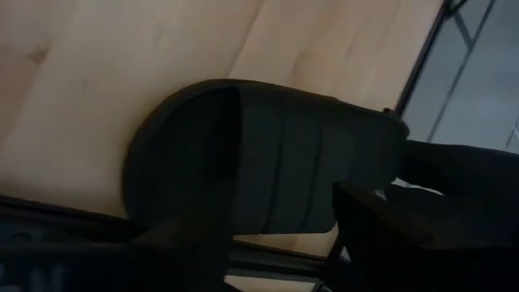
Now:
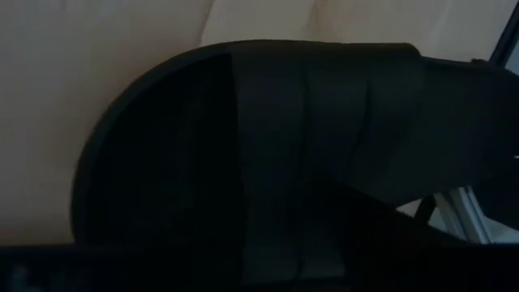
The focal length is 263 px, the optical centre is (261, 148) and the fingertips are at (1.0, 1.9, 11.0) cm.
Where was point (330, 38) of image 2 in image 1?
[302, 86]
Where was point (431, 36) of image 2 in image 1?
[361, 91]
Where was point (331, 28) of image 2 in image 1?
[304, 80]
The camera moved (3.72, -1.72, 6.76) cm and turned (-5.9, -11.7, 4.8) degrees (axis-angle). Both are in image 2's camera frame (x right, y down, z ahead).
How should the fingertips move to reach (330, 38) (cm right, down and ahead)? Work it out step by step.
In image 1: (302, 86)
Lens distortion: small
Without the rotation = (302, 86) rotated by (5.9, 11.7, -4.8) degrees = (355, 46)
Shift in x = 355 - 330 = 25 px
Pixels from centre = 355 - 261 = 94 px
Depth = (focal length * move right - pixels from centre * move ahead) / shift = (263 * 3.72 - 94 * 6.76) / 25 = (978.36 - 635.44) / 25 = 342.92 / 25 = 13.7 cm
Right of the camera = (x - centre x) * depth / focal length = (330 - 261) * 13.7 / 263 = 3.6 cm
Down from the camera = (y - centre y) * depth / focal length = (38 - 148) * 13.7 / 263 = -5.7 cm
From the fingertips = (right, down, depth) - fingertips = (3.6, -5.7, 13.7) - (1.0, 1.9, 11.0) = (2.6, -7.6, 2.7) cm
Between the fingers? no
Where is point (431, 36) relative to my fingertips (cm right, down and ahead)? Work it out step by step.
In image 1: (361, 91)
Lens distortion: small, but the parallax is too slight for a reliable depth
Estimated depth: about 16.4 cm
Right of the camera: about 10.8 cm
Down from the camera: about -7.1 cm
From the fingertips = (right, down, depth) - fingertips = (10.8, -7.1, 16.4) - (1.0, 1.9, 11.0) = (9.8, -9.0, 5.4) cm
Between the fingers? no
